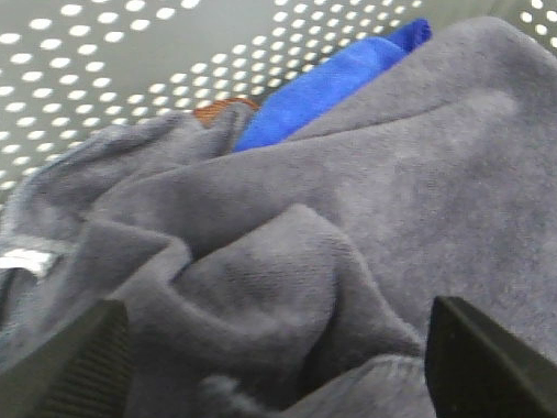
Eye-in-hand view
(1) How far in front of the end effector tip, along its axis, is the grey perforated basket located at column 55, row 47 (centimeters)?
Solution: approx. 8.6cm
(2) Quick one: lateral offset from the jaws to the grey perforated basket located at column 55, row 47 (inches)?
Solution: left 2.8in
